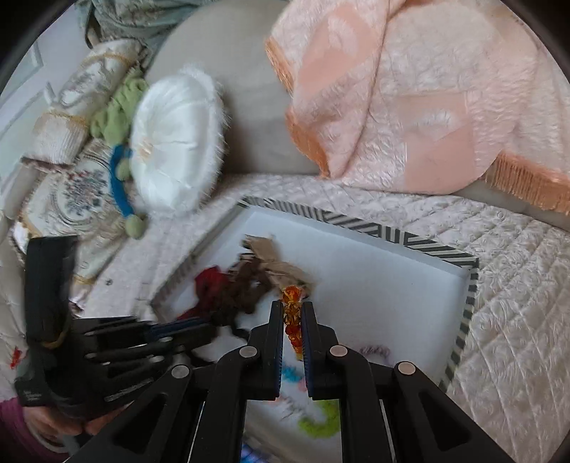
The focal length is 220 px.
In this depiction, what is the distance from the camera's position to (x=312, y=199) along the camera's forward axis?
0.34m

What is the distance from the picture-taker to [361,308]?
0.20 metres

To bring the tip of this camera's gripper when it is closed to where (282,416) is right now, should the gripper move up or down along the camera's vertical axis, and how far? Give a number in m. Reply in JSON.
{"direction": "down", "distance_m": 0.108}

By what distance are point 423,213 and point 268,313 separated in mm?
235

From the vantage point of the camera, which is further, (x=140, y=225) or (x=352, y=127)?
(x=140, y=225)

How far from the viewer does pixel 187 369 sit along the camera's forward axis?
62mm

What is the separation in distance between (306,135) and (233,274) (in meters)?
0.24

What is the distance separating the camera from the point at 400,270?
0.21 metres

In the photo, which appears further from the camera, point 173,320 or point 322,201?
point 322,201

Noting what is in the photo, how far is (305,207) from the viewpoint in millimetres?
270

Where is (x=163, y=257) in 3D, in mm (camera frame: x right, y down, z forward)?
(-246, 9, 392)

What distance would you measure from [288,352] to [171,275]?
0.641 feet

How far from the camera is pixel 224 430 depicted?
0.129ft

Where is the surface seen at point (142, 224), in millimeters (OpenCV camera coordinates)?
(-397, -80, 510)

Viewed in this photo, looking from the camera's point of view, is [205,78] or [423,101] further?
[205,78]

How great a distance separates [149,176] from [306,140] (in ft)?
1.21

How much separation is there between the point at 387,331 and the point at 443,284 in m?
0.08

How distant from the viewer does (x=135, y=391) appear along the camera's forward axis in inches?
3.30

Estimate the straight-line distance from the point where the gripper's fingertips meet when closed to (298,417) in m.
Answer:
0.11

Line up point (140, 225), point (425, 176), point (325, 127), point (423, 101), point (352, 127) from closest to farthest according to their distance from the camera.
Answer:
point (423, 101) < point (425, 176) < point (352, 127) < point (325, 127) < point (140, 225)

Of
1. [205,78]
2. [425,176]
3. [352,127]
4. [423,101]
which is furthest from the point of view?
[205,78]

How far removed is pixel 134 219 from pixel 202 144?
0.31 metres

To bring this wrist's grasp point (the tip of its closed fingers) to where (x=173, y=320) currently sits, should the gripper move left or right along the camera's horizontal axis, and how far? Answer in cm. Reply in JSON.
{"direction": "left", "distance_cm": 16.2}

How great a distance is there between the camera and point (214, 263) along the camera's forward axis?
31.7 centimetres

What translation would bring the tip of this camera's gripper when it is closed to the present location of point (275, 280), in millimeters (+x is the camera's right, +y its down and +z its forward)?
(-12, -9, 93)

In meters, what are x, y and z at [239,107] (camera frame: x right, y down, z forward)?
(-0.099, -0.304, 0.379)

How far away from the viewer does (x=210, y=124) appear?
351 mm
